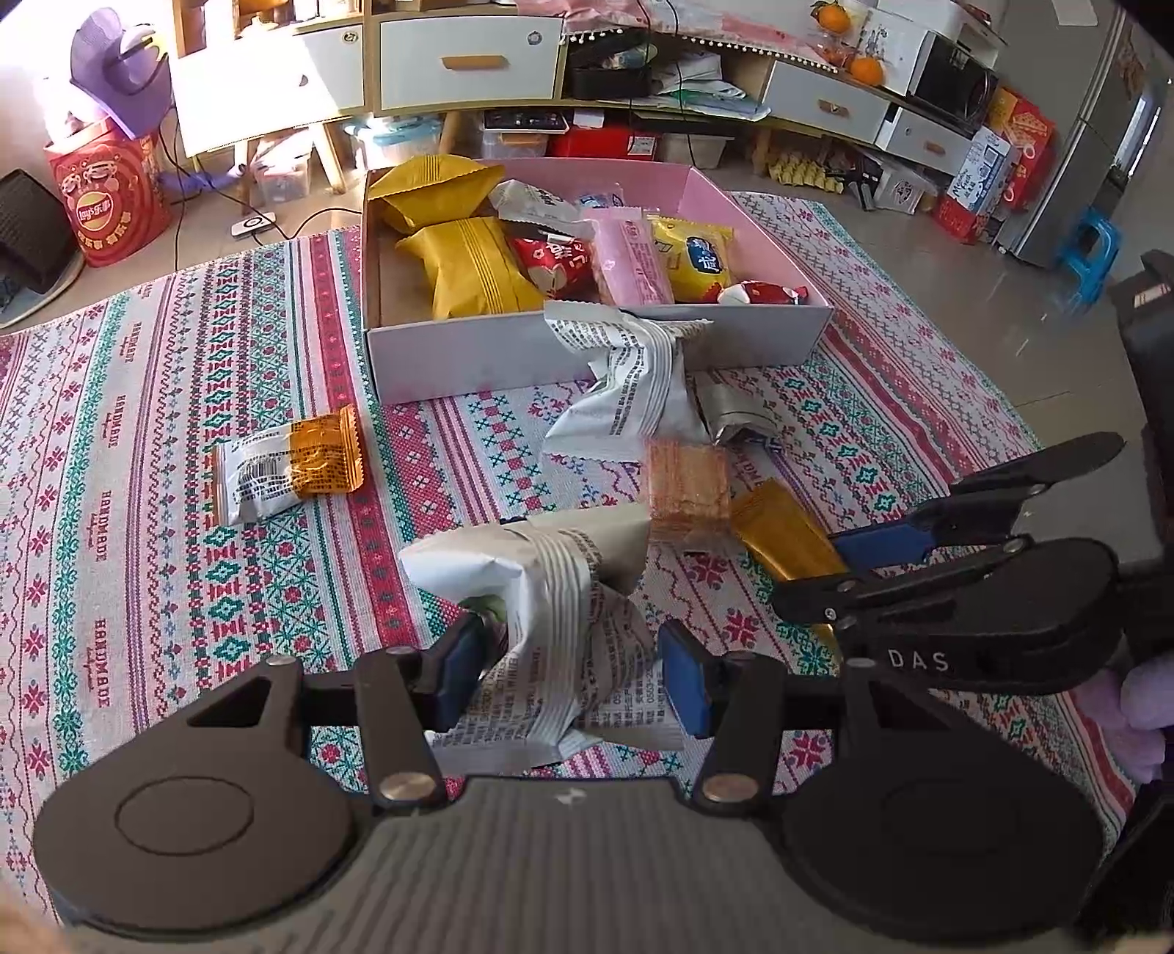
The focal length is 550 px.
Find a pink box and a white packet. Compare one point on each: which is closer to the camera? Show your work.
Pink box: at (422, 359), depth ≈ 23.5 cm
White packet: at (577, 680), depth ≈ 12.6 cm
Comparison: 12.6 < 23.5
Closer: white packet
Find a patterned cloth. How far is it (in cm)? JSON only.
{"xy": [132, 604], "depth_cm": 17.9}
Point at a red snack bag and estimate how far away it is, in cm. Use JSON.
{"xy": [556, 266], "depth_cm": 28.0}
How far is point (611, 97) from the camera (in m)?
0.96
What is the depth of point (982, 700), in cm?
19.6
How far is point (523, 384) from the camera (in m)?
0.27
